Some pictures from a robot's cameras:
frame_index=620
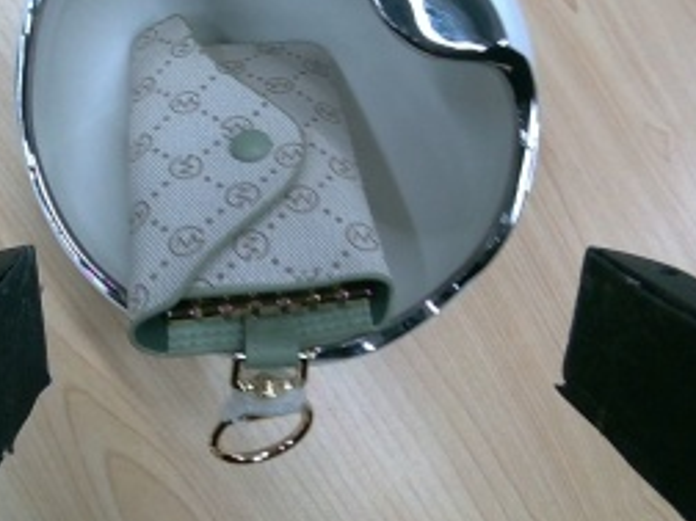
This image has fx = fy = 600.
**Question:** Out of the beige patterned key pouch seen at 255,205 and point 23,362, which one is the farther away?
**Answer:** beige patterned key pouch seen at 255,205

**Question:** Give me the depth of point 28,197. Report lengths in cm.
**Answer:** 20.1

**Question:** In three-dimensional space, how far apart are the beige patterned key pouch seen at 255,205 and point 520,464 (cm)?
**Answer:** 19.1

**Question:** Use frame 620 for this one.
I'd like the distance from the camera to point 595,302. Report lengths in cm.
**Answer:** 9.4

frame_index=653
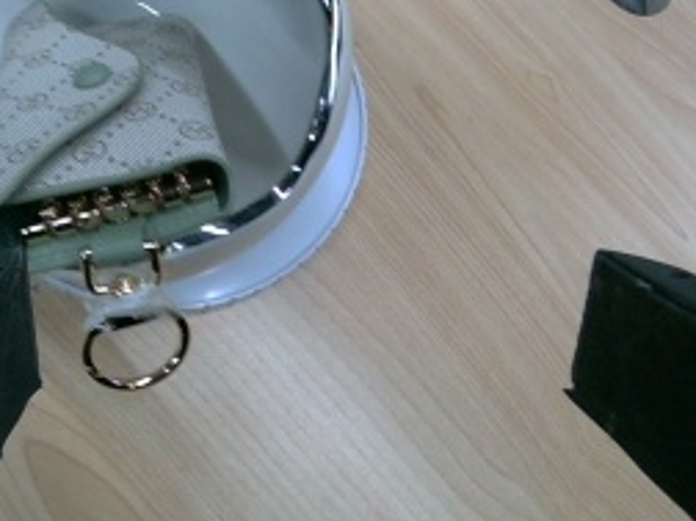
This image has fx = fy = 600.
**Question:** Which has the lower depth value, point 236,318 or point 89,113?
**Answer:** point 89,113

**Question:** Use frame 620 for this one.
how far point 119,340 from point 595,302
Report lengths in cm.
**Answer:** 17.0

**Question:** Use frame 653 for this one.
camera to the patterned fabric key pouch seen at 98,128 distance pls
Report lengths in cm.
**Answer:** 14.6

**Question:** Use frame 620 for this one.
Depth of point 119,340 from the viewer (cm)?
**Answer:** 21.2

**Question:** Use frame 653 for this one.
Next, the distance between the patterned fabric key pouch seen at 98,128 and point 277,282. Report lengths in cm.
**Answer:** 11.2

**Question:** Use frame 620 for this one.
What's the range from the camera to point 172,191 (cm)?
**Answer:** 14.3

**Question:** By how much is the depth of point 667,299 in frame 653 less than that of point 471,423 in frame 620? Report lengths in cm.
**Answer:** 18.3

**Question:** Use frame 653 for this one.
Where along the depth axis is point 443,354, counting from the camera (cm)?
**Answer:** 26.3

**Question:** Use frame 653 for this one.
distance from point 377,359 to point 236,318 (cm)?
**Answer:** 6.1

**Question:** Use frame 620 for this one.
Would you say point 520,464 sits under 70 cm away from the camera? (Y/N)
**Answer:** Y

